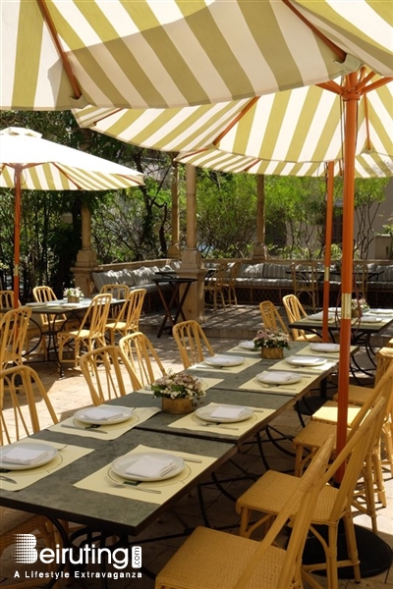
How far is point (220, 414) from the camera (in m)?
2.793
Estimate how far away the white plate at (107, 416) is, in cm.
279.5
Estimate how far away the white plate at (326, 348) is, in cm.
450.0
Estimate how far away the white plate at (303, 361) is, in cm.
394.3
